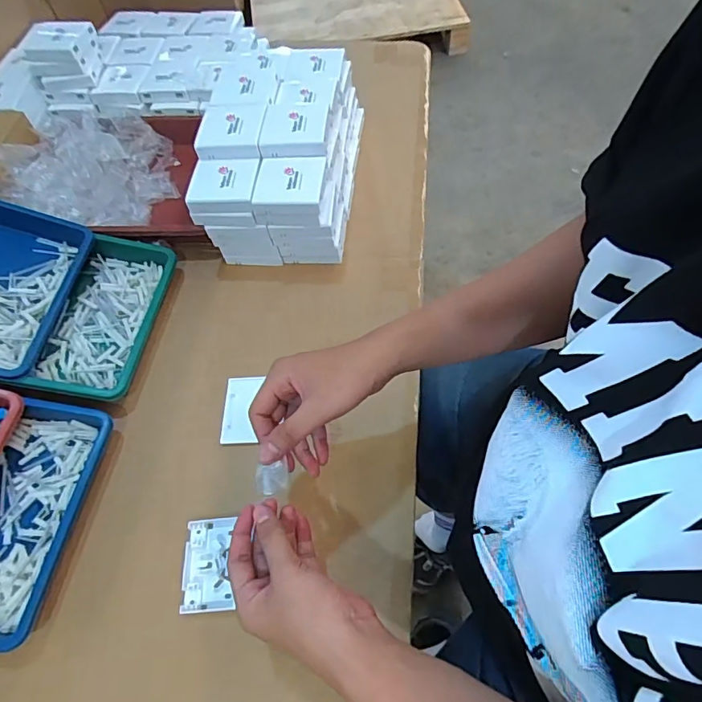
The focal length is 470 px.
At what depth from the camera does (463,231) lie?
165.8cm

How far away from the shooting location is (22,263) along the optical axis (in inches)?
26.17

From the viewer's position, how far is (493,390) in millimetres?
540

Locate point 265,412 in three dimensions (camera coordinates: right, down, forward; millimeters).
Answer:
(-76, 55, 424)

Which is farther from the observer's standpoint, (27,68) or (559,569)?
(27,68)

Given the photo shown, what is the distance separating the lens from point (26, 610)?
1.524 feet

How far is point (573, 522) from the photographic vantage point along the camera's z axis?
0.272 metres

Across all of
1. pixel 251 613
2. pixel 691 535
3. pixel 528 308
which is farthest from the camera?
pixel 528 308

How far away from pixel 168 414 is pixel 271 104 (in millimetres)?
437

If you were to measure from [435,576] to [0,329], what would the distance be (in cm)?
96.3

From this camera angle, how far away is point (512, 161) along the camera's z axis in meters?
1.836

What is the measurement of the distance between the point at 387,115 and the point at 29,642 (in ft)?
3.185

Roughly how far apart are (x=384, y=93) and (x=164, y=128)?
42.2 centimetres

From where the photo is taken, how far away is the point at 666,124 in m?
0.249

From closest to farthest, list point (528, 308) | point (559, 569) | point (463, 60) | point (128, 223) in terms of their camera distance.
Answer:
point (559, 569) < point (528, 308) < point (128, 223) < point (463, 60)

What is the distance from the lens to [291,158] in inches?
23.97

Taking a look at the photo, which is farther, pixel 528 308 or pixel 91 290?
pixel 91 290

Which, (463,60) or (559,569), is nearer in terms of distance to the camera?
(559,569)

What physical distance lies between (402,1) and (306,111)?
6.517 feet

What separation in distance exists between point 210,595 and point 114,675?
0.109 meters

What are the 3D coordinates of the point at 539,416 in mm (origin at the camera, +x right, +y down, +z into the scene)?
(119, 41, 300)

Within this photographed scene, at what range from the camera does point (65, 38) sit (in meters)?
0.758

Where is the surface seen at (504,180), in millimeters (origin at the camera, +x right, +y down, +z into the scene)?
(575, -638, 1775)
